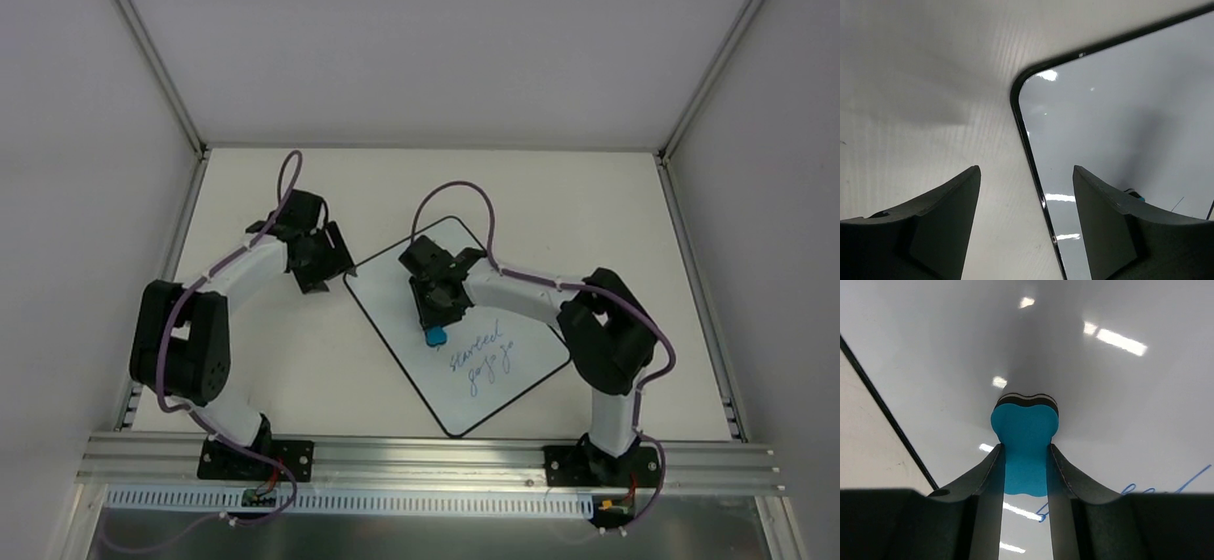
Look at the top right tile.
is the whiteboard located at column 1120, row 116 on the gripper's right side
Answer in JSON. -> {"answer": true}
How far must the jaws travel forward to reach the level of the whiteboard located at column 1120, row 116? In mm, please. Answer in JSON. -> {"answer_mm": 81}
